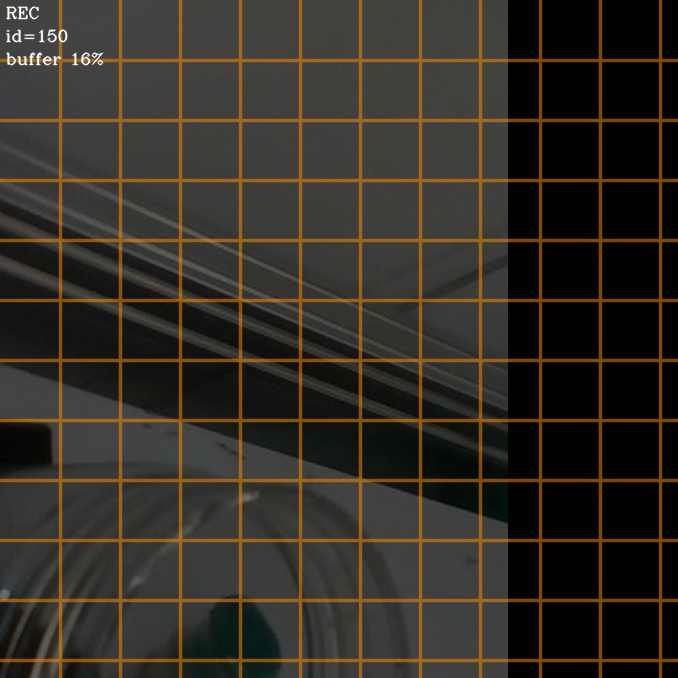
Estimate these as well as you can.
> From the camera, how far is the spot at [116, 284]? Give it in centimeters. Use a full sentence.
The depth of the spot at [116, 284] is 70.7 centimeters.
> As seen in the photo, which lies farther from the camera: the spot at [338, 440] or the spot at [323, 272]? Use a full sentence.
Of the spot at [338, 440] and the spot at [323, 272], the one sitting further away is the spot at [338, 440].
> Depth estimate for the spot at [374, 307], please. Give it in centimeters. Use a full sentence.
The camera sees the spot at [374, 307] at a depth of 86.1 centimeters.
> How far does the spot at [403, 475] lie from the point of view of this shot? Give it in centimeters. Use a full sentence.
The spot at [403, 475] has a depth from the camera of 111.6 centimeters.
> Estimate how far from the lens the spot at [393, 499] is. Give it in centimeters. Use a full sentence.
Relative to the camera, the spot at [393, 499] sits at a depth of 70.5 centimeters.
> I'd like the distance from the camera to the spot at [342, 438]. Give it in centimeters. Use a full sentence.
The camera sees the spot at [342, 438] at a depth of 104.3 centimeters.
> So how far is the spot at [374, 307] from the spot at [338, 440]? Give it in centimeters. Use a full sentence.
The direct distance between the spot at [374, 307] and the spot at [338, 440] works out to 21.6 centimeters.
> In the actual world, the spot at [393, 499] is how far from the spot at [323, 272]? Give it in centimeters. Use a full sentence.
Between the spot at [393, 499] and the spot at [323, 272], the distance is 21.3 centimeters.
